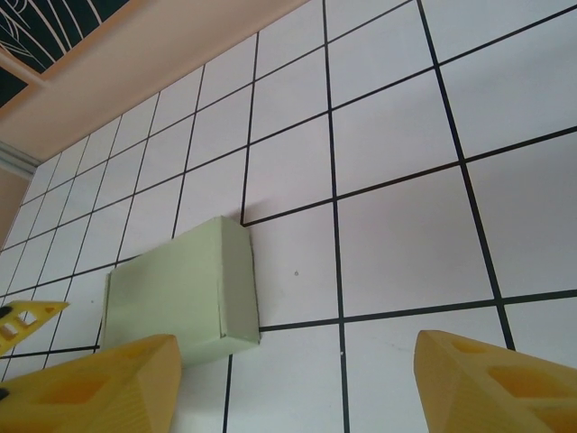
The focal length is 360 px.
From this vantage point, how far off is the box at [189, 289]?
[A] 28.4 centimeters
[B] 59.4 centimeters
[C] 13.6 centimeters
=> [A] 28.4 centimeters
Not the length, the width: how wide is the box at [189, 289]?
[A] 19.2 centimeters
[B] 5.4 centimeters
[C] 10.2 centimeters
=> [C] 10.2 centimeters
